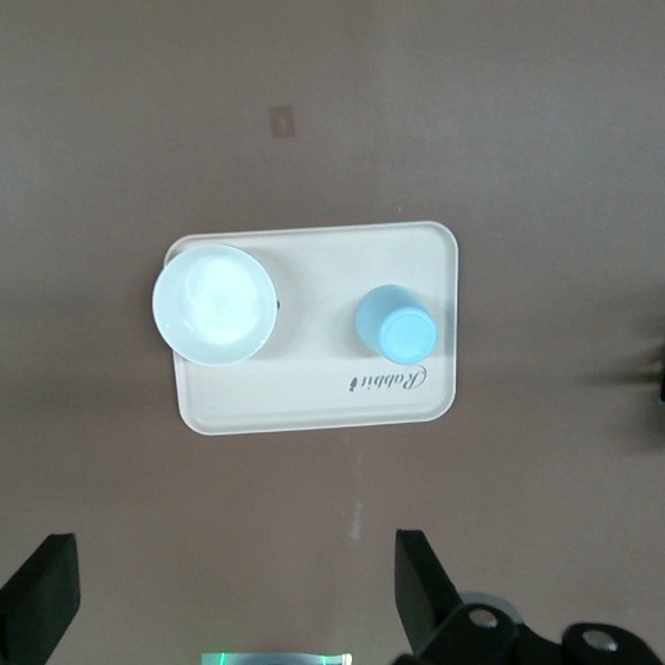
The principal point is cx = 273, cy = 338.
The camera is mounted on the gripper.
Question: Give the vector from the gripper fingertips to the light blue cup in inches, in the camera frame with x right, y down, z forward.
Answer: (4.8, -2.9, 13.0)

